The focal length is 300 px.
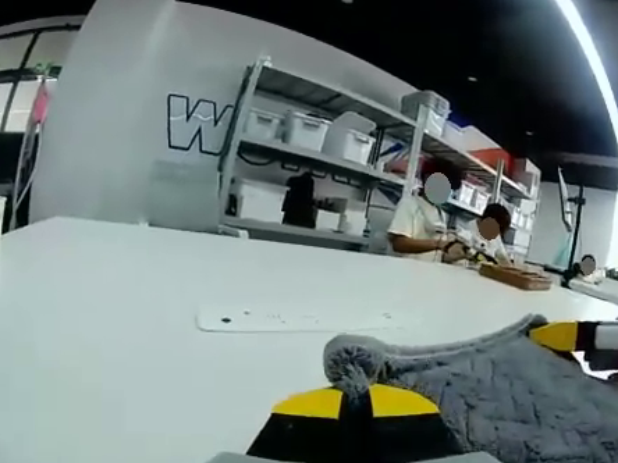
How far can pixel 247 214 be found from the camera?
2.121 m

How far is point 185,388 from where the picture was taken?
171 mm

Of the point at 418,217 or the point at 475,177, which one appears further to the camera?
the point at 475,177

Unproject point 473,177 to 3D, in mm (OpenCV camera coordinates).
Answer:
(2252, -799, 3578)

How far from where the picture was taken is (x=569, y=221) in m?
1.391

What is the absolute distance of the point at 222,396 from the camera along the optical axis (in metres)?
0.172

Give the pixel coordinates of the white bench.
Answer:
[84, 326]

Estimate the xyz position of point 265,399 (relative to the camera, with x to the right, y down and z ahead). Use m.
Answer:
(-0.034, 0.115, 0.179)

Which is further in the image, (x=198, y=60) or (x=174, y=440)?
(x=198, y=60)

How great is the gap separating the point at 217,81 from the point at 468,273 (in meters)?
2.404

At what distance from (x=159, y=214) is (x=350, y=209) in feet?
5.447

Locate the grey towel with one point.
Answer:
(528, 409)

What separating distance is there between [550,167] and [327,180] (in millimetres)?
4737

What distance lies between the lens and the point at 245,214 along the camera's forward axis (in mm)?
2106

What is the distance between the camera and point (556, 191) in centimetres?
436.9

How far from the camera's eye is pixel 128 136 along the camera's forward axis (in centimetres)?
201.4

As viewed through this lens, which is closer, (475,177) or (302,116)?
(302,116)

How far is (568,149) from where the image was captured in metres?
3.258

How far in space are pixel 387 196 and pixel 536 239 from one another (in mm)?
3936
